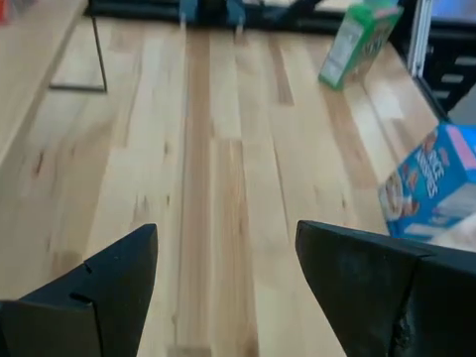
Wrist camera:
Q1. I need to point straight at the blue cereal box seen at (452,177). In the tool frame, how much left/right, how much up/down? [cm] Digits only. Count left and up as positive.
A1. -22.7, -4.1

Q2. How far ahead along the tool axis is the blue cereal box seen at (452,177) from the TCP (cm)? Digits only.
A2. 18.3

